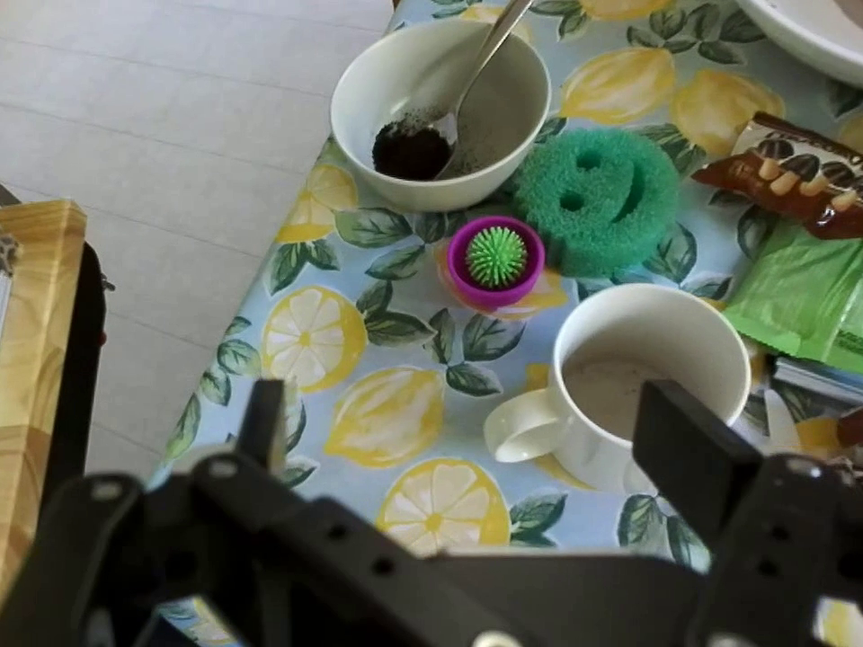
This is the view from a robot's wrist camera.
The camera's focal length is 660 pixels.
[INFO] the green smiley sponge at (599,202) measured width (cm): 9.1
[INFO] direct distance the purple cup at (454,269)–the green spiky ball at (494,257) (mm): 26
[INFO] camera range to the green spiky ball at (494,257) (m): 0.414
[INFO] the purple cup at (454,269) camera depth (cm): 42.2
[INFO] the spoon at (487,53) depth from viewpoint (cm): 45.1
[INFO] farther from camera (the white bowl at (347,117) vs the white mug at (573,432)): white bowl
